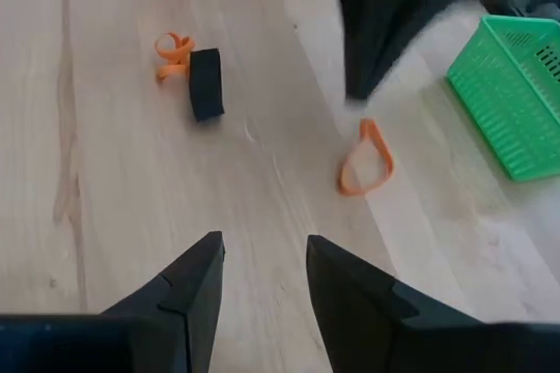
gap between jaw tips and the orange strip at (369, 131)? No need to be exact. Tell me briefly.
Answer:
The gap between the jaw tips and the orange strip at (369, 131) is about 20cm.
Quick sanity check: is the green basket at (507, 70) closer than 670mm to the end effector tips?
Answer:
Yep
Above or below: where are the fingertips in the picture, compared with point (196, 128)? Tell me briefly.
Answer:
The fingertips appear below point (196, 128) in the picture.
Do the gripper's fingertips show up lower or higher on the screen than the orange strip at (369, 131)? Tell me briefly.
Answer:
In the photo, the gripper's fingertips appear lower than the orange strip at (369, 131).
